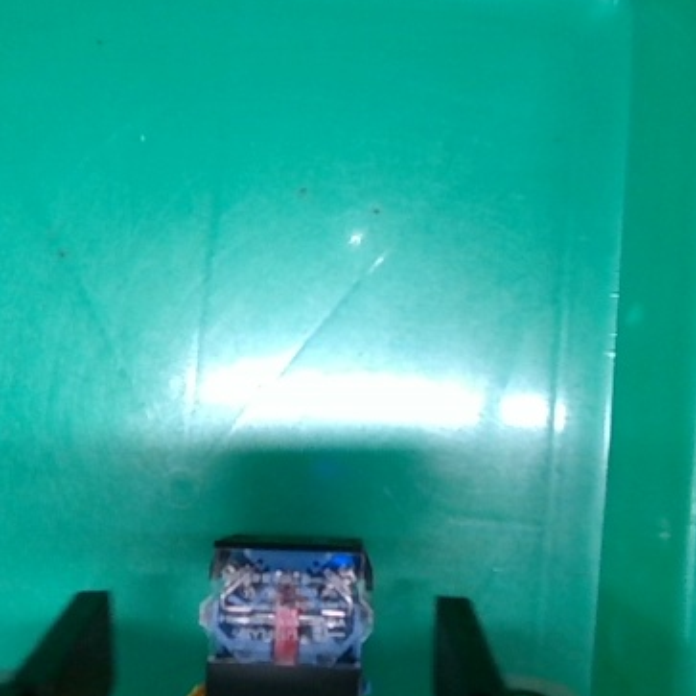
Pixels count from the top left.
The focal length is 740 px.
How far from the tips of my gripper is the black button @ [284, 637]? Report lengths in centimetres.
0.9
